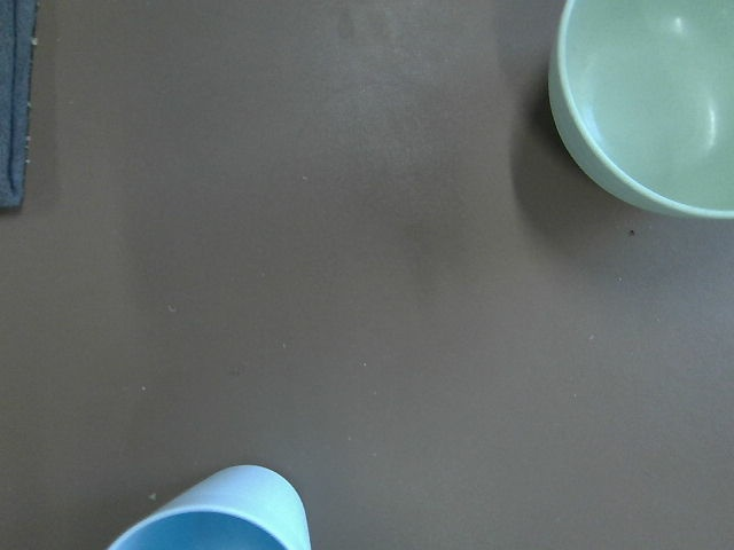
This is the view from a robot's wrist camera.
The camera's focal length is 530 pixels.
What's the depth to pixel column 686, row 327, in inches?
roughly 10.6 inches
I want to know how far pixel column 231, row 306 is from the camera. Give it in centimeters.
roughly 26.2 centimeters
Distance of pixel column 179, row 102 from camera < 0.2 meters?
no
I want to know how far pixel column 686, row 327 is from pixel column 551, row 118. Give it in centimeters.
roughly 12.7 centimeters
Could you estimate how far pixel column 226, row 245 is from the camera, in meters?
roughly 0.264 meters
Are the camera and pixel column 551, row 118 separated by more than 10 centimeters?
yes
